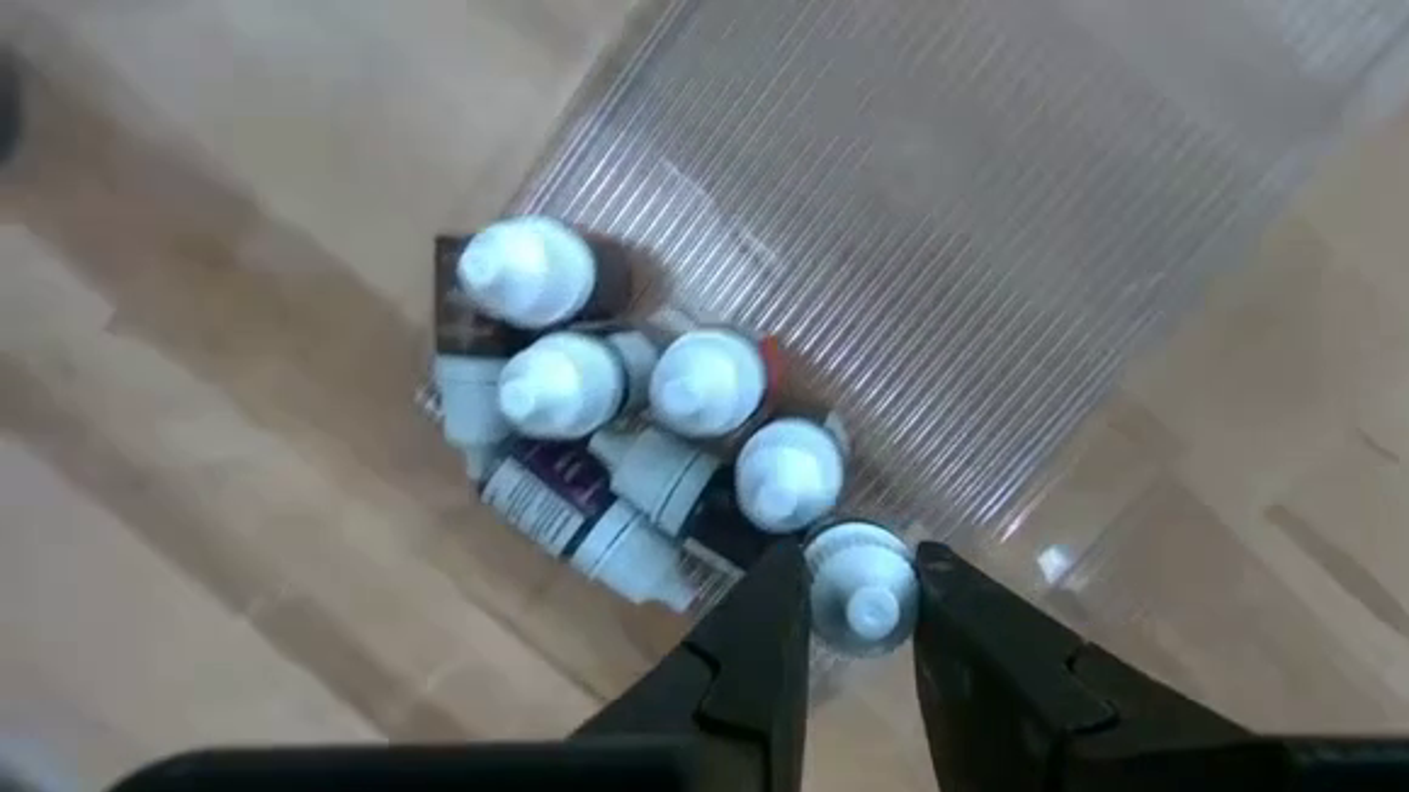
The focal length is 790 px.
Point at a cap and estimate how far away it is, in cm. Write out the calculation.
Location: (525, 263)
Endpoints: (473, 241), (586, 297)
Apparent size = sqrt((586 - 473)**2 + (297 - 241)**2) = 126 px
Physical size ~ 2.0 cm
Depth = focal length * physical size / apparent size = 790 * 2.0 / 126 = 12.5 cm
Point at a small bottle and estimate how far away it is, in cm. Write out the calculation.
Location: (574, 380)
Endpoints: (578, 334), (578, 438)
Apparent size = 438 - 334 = 104 px
Physical size ~ 1.7 cm
Depth = focal length * physical size / apparent size = 790 * 1.7 / 104 = 12.9 cm
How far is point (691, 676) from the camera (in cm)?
6.8
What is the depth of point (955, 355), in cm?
16.3
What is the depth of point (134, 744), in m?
0.199
